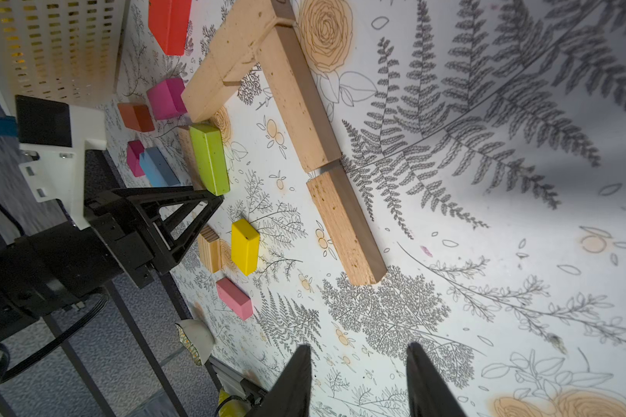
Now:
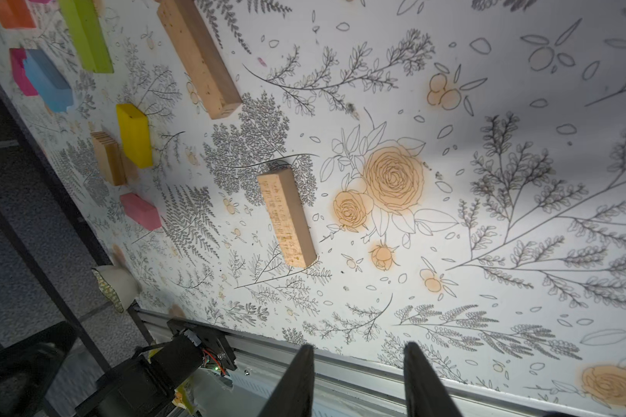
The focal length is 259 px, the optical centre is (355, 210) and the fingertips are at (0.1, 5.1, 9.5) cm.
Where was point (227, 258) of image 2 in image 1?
[326, 371]
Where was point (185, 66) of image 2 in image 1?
[328, 229]
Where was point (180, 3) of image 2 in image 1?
[338, 184]
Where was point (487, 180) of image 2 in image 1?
out of view
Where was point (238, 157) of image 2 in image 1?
[367, 308]
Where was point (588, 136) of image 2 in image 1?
out of view
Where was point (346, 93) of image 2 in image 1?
[552, 325]
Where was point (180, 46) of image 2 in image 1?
[329, 218]
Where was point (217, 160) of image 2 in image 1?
[337, 298]
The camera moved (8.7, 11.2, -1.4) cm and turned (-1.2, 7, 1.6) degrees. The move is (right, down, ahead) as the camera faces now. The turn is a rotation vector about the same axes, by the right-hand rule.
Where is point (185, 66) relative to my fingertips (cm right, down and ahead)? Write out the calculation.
Match in image 1: (328, 229)
Lens distortion: small
Without the rotation = (328, 229) rotated by (1.2, -7, -1.6) degrees = (296, 225)
Parallax in y = 225 - 66 = 159 px
Pixels from centre = 225 - 210 = 15 px
Depth = (focal length * move down - pixels from centre * move ahead) / parallax = (259 * 11.2 - 15 * (-1.4)) / 159 = (2900.8 - (-21)) / 159 = 2921.8 / 159 = 18.4 cm
Right of the camera ~ -12.1 cm
Down from the camera ~ -9.6 cm
Offset = (right, down, depth) - fingertips = (-12.1, -9.6, 18.4) - (0.1, 5.1, 9.5) = (-12.2, -14.7, 8.9) cm
Between the fingers? no
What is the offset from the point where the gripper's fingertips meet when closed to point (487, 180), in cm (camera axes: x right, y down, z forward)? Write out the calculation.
Match in image 1: out of view, so can't triangulate
Depth ~ 13.3 cm
Right of the camera = (x - centre x) * depth / focal length = (487 - 355) * 13.3 / 259 = 6.8 cm
Down from the camera = (y - centre y) * depth / focal length = (180 - 210) * 13.3 / 259 = -1.5 cm
Offset = (right, down, depth) - fingertips = (6.8, -1.5, 13.3) - (0.1, 5.1, 9.5) = (6.7, -6.6, 3.8) cm
Between the fingers? no
